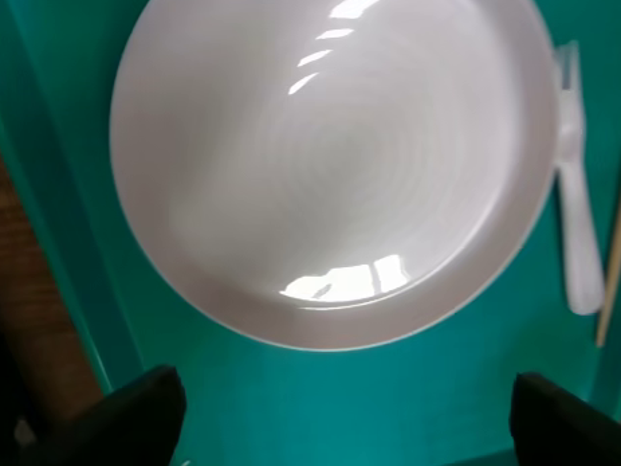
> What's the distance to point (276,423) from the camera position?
26.0 centimetres
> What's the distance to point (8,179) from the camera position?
19.2 centimetres
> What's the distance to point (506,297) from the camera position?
24.1 centimetres
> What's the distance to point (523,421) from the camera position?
8.6 centimetres
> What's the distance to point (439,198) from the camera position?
20.8 centimetres
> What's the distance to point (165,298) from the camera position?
21.9 centimetres
